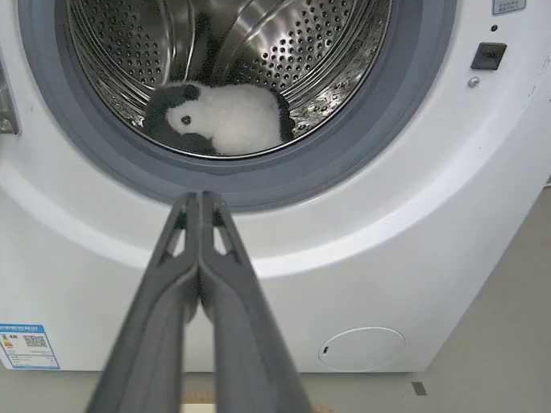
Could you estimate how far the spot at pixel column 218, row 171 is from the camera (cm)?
Depth: 44.1 cm.
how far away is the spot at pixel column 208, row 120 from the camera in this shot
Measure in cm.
Roughly 51.9 cm from the viewpoint.
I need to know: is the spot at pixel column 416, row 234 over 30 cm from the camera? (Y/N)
Y
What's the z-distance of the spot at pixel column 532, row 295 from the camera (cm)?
Roughly 80.6 cm.
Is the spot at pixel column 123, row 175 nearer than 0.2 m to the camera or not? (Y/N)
N
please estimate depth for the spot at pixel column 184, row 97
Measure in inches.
It's about 20.1 in away.
